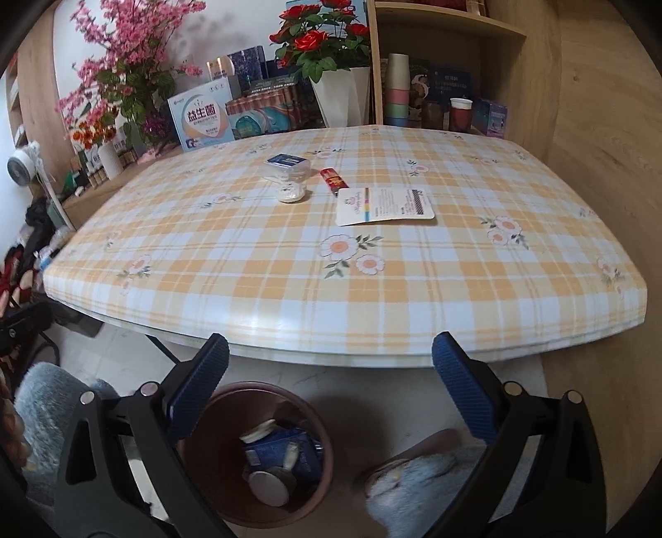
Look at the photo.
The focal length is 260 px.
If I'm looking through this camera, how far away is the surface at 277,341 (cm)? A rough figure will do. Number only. 20
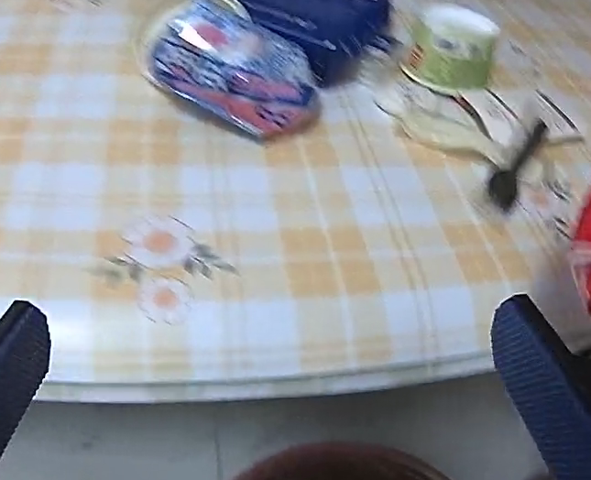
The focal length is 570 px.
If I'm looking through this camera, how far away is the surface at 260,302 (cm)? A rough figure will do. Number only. 30
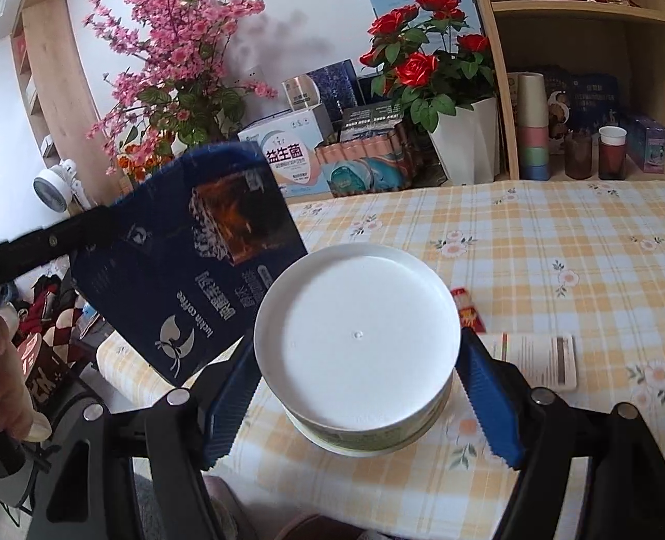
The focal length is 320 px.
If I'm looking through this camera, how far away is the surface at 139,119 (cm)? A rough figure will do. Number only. 94
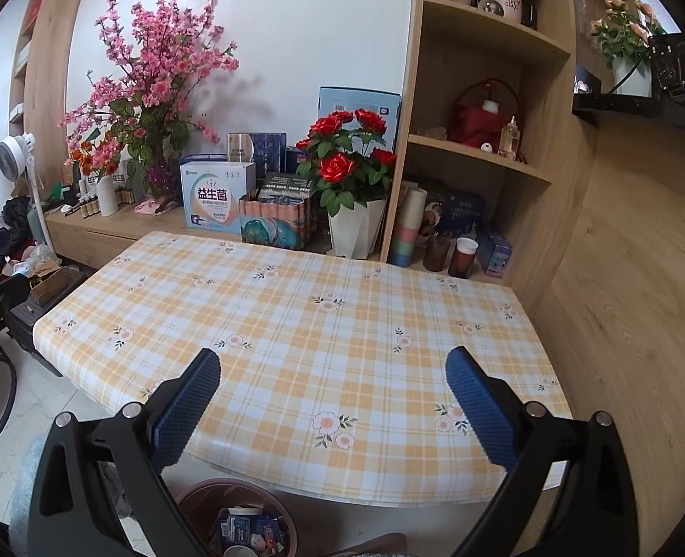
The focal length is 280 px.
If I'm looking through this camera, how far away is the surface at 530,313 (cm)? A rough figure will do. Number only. 76
